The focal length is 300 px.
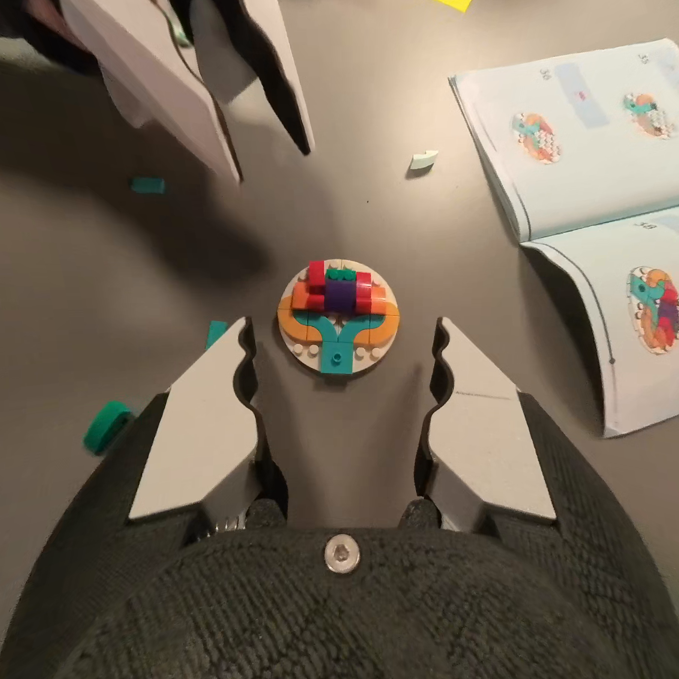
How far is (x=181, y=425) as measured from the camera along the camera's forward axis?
79mm

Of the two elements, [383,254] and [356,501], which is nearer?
[356,501]

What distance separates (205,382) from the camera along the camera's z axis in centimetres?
9.3

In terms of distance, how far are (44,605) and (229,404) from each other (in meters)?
0.047

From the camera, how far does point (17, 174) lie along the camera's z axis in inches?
6.93

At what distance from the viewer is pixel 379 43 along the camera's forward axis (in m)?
0.210

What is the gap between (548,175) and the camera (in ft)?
0.603

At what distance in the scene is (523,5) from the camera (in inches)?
8.79

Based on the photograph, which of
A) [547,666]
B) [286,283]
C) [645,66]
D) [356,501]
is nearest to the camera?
[547,666]

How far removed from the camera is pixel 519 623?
0.041m

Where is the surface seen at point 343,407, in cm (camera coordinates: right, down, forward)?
(0.2, 3.5, 15.3)

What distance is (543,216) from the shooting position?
6.96 inches

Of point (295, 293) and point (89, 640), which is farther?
point (295, 293)

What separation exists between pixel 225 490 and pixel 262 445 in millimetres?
13

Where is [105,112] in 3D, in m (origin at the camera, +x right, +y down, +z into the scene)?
(-0.141, -0.137, 0.188)

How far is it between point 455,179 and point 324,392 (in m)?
0.152

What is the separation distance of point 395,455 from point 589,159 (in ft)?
0.711

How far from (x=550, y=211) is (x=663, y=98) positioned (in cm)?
13.1

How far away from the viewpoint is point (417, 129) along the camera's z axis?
19.5 centimetres

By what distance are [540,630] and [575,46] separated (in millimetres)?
335

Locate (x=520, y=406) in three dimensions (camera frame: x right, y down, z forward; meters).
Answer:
(0.050, 0.019, 0.082)

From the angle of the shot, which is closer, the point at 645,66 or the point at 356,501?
the point at 356,501

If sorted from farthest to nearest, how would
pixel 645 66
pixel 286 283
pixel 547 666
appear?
pixel 645 66 → pixel 286 283 → pixel 547 666
